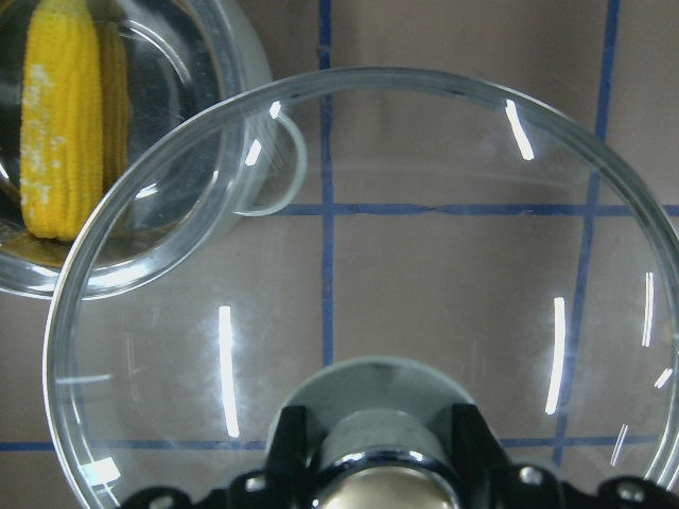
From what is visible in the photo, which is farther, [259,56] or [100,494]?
[259,56]

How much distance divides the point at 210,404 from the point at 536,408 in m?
0.316

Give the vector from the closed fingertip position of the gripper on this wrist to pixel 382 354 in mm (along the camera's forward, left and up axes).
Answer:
(313, -28, -37)

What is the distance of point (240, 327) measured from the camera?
1.488 ft

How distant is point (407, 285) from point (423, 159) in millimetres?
116

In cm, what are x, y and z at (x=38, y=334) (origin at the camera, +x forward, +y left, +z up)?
(45.8, 28.2, -7.3)

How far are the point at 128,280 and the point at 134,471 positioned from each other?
18.9 centimetres

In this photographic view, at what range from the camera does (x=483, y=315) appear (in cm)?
46.6

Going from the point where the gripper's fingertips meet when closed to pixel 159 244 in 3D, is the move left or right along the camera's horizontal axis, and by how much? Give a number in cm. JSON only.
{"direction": "left", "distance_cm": 12.4}

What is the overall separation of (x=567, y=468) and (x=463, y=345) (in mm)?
182

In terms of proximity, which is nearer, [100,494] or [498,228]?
[100,494]

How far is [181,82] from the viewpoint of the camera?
37.1 centimetres

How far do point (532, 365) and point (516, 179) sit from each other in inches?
7.20

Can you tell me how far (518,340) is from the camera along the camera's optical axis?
0.474 m

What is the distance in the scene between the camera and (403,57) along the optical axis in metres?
0.407

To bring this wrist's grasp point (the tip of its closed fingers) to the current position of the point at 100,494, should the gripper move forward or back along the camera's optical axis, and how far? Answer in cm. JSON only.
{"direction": "forward", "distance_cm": 3.2}

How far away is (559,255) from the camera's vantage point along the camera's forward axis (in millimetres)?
453

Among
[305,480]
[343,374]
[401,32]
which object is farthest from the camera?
[401,32]

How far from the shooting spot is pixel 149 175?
0.185 meters

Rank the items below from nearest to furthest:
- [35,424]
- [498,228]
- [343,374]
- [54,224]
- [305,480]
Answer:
[305,480] < [343,374] < [54,224] < [498,228] < [35,424]

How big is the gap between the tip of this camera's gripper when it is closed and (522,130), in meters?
0.120

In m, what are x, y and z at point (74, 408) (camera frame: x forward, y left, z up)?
(0.190, 0.103, -0.059)

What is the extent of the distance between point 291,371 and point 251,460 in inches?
3.39

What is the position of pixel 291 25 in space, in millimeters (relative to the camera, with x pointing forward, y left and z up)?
(398, 40, 186)

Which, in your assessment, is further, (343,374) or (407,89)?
(407,89)

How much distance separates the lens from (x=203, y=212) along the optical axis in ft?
0.962

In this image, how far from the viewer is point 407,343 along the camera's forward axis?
0.471 metres
